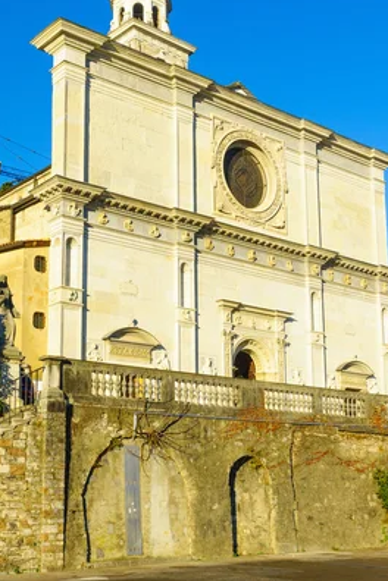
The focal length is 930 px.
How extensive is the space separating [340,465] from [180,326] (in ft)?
23.5

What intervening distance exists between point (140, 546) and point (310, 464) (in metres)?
5.80

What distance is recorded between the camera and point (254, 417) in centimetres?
2374

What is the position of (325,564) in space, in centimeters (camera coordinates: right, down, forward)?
(282, 586, 2026)

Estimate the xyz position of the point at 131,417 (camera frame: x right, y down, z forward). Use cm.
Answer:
(-142, 289, 2137)

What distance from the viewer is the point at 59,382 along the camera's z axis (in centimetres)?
2027

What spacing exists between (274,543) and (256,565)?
3.50 m

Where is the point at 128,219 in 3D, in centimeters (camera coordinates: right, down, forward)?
(-208, -226, 2935)

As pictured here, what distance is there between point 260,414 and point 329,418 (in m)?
2.81

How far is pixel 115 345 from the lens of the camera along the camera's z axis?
2795 cm

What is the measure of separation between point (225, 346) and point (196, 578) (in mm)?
14634

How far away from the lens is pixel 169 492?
21716mm

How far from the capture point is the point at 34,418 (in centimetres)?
1966

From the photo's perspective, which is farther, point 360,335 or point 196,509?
point 360,335

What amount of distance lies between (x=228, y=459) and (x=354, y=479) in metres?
4.74

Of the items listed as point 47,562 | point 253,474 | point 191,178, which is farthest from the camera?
point 191,178

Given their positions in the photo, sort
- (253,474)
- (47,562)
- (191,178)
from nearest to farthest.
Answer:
(47,562)
(253,474)
(191,178)

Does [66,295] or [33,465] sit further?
[66,295]

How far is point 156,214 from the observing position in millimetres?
29989

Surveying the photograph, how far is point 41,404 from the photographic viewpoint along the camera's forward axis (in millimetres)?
19722

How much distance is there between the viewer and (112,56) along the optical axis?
2987cm

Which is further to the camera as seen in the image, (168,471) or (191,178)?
(191,178)

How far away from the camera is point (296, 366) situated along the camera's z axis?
3375 centimetres
